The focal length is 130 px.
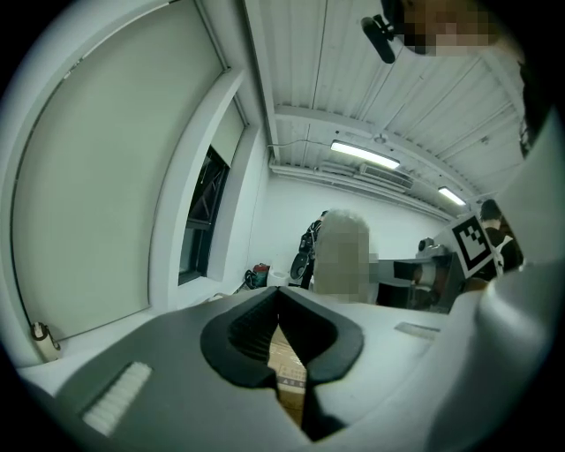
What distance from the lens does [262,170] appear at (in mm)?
2354

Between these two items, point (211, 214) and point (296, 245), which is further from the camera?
point (296, 245)

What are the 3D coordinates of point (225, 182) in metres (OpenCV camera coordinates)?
(-0.686, -0.529, 1.578)

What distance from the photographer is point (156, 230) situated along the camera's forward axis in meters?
0.680

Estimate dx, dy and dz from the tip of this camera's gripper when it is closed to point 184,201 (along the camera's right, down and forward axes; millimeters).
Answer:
(-602, -194, 619)

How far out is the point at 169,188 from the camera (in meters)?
0.699

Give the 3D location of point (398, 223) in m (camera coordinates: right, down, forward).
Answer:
(3.220, -0.008, 2.926)

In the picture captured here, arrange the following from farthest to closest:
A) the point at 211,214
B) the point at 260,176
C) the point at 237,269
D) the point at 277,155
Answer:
1. the point at 277,155
2. the point at 260,176
3. the point at 237,269
4. the point at 211,214

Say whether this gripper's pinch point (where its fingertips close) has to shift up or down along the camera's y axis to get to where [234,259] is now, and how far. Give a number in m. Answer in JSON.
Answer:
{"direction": "down", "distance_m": 0.439}

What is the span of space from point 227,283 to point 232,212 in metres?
0.956

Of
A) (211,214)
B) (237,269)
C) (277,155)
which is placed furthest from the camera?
(277,155)

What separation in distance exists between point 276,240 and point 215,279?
1.663m

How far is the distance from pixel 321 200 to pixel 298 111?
196.3 cm

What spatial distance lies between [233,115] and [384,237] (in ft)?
13.015

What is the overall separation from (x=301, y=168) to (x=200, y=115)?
88.15 inches

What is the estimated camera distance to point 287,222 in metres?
2.990

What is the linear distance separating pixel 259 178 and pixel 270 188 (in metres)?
0.843

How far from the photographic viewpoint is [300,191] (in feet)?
10.045

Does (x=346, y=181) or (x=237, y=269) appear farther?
(x=346, y=181)

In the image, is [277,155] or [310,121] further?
[277,155]

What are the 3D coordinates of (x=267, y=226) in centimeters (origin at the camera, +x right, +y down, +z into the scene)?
(-27.0, 5.3, 298.8)

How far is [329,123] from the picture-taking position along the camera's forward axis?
1.467m

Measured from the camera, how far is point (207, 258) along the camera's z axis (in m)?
1.495

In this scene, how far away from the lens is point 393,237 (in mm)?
2893

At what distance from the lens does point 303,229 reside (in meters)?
2.970

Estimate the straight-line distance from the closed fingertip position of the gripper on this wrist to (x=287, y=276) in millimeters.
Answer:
2471

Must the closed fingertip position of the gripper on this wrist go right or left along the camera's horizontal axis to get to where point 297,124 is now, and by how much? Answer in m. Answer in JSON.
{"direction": "right", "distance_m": 0.283}
